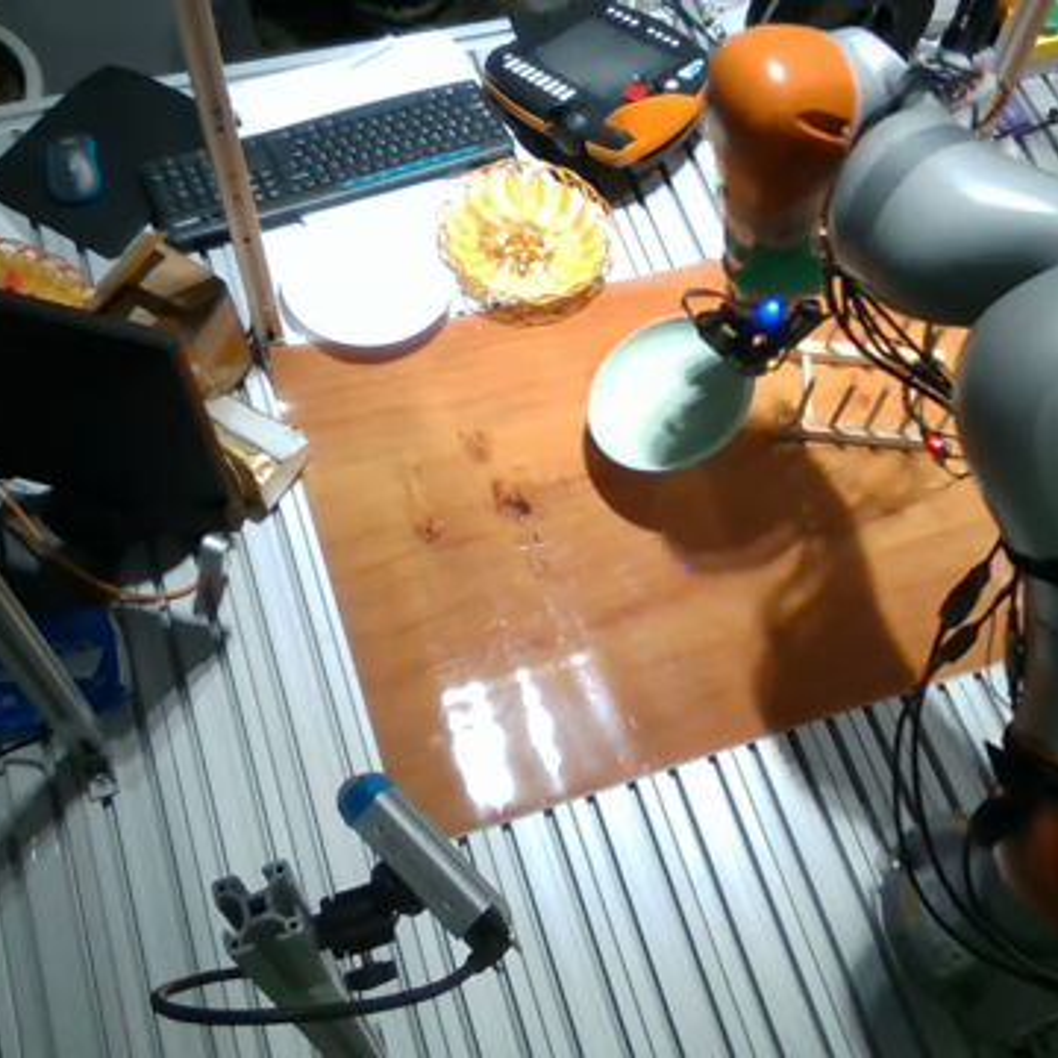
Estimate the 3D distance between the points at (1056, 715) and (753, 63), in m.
0.54
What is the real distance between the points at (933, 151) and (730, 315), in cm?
42.5
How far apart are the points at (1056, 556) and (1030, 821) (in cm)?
21.5
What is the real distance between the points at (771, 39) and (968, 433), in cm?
40.2
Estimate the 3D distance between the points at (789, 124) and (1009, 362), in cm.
34.5
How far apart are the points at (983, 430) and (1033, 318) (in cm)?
7.2
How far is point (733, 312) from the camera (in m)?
1.33
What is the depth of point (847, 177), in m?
0.96
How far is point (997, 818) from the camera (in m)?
0.98
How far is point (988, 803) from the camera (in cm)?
99.2
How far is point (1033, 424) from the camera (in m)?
0.79
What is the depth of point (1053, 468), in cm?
79.8
